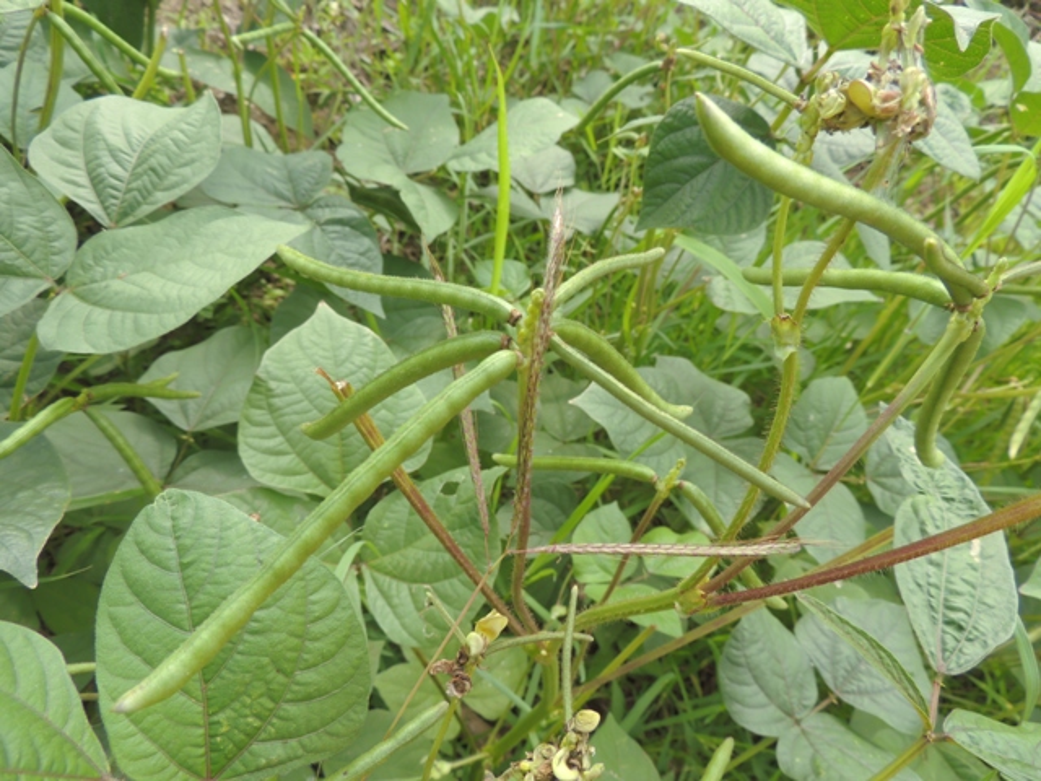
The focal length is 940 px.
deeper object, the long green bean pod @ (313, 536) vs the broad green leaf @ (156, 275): broad green leaf
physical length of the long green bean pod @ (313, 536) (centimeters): 10.2
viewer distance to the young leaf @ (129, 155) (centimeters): 31.7
